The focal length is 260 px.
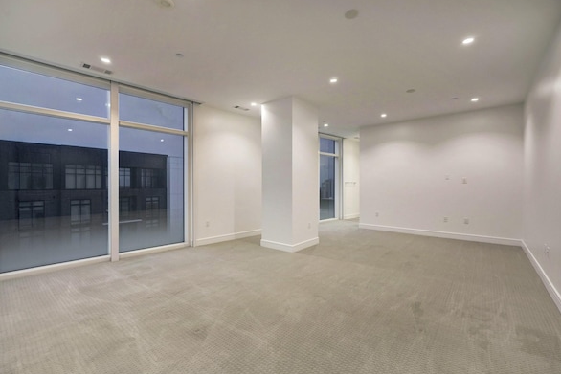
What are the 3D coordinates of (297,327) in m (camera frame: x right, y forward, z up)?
(0.15, 2.24, -1.24)

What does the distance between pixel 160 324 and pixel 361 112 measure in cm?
561

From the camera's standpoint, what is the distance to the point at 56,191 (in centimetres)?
379

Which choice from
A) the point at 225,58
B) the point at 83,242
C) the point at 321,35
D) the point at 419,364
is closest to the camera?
the point at 419,364

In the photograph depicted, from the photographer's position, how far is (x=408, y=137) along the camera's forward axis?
6.75m

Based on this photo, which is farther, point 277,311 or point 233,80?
point 233,80

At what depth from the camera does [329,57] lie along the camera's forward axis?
3.37 meters

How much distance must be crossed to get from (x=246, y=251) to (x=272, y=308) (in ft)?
7.58

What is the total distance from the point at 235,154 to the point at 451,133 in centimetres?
512

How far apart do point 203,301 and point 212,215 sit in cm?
295

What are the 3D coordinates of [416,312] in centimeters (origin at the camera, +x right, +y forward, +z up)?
(135, 254, -124)

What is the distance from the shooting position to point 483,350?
1945mm

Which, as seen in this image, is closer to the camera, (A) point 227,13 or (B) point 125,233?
(A) point 227,13

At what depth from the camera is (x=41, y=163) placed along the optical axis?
3642mm

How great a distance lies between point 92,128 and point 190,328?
12.2 feet

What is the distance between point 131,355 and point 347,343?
64.6 inches

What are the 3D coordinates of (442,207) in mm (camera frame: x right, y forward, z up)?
(3885, 6194, -484)

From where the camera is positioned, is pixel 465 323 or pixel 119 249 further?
pixel 119 249

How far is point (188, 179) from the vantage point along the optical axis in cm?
526

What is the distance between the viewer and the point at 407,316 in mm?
2464

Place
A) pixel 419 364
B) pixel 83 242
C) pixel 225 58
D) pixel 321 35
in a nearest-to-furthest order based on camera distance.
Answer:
1. pixel 419 364
2. pixel 321 35
3. pixel 225 58
4. pixel 83 242

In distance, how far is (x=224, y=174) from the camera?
577 centimetres

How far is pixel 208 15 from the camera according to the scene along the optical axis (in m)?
2.54
